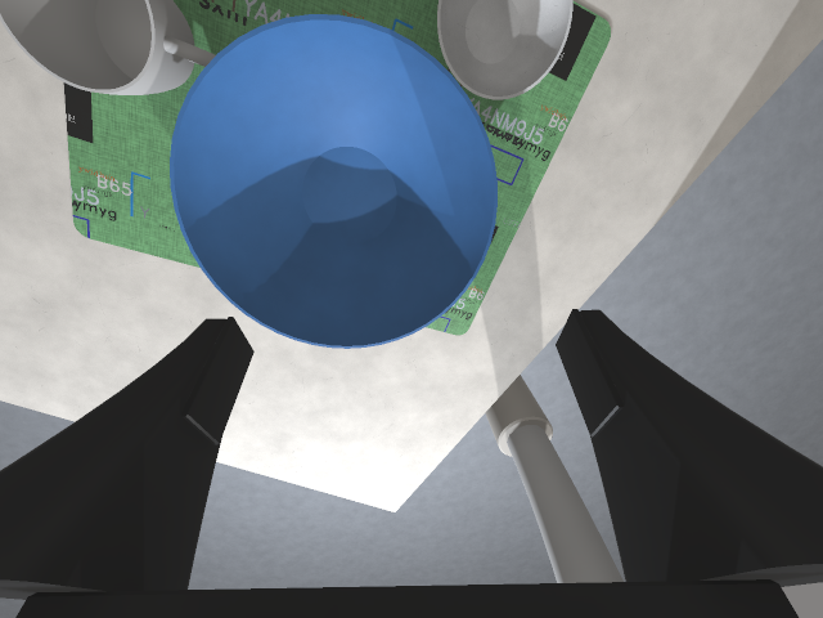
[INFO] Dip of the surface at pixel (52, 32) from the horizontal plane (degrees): 84
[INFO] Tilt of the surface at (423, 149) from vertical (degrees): 44
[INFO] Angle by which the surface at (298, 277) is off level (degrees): 47
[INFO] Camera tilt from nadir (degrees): 28
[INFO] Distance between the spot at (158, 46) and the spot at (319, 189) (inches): 6.0
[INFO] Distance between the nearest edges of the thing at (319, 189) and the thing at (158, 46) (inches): 0.9
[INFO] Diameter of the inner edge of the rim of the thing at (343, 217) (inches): 9.9
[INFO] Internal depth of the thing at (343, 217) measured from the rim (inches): 3.6
